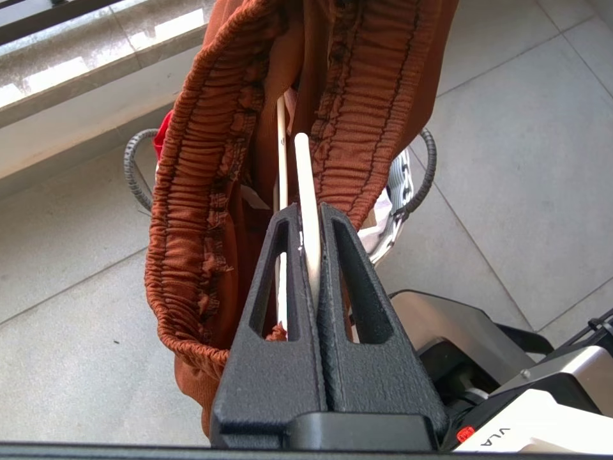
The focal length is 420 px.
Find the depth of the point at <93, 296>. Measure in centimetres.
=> Estimated at 82.1 cm.
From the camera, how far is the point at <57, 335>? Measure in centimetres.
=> Approximately 78.8 cm.
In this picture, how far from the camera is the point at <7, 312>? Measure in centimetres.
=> 78.7 cm.
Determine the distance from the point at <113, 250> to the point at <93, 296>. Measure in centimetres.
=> Roughly 10.3 cm in a straight line.
